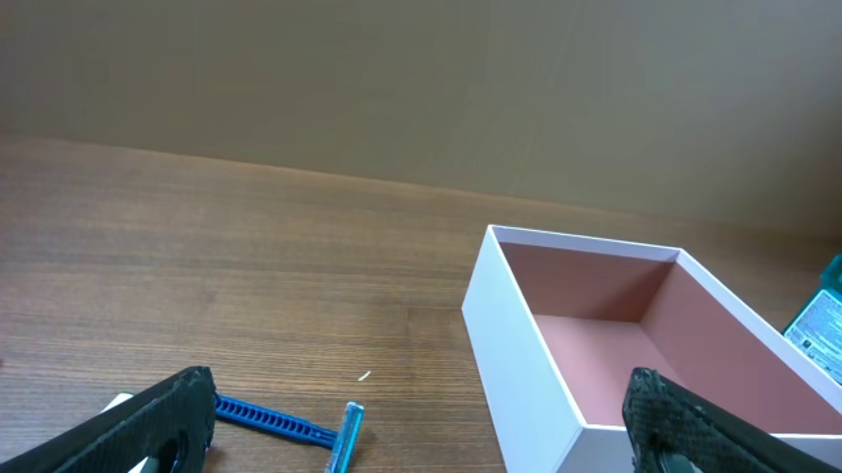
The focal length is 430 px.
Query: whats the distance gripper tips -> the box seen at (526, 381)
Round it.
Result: 18 centimeters
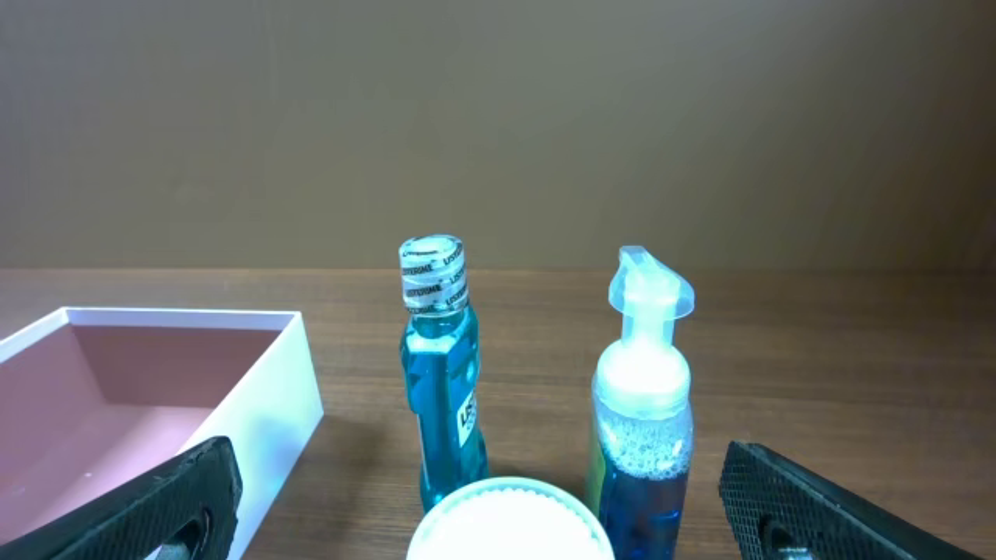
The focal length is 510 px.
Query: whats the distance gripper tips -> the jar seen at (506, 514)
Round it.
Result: 13 centimeters
